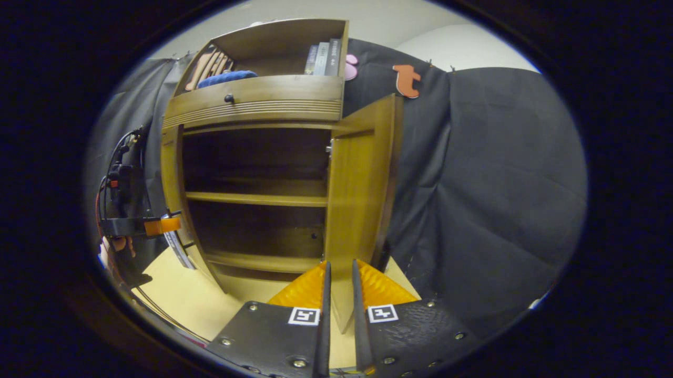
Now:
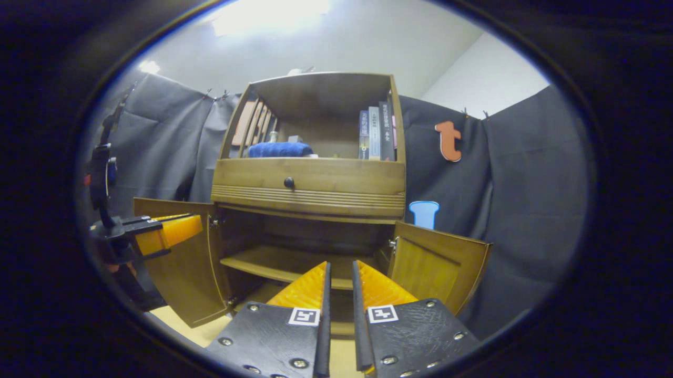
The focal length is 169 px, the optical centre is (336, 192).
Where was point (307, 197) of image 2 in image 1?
[245, 108]
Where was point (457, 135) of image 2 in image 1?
[416, 77]
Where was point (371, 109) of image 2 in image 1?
[321, 44]
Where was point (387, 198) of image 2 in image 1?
[322, 103]
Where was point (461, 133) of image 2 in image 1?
[421, 76]
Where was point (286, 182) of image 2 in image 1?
[226, 99]
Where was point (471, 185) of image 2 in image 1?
[426, 120]
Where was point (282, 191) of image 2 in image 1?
[223, 107]
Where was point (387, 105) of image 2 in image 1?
[337, 41]
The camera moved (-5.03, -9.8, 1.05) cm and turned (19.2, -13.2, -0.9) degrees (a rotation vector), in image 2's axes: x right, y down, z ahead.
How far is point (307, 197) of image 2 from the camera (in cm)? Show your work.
In image 1: (245, 108)
Lens distortion: too large to triangulate
Depth ≈ 33.3 cm
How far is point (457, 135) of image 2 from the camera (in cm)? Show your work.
In image 1: (416, 77)
Lens distortion: too large to triangulate
Depth ≈ 59.7 cm
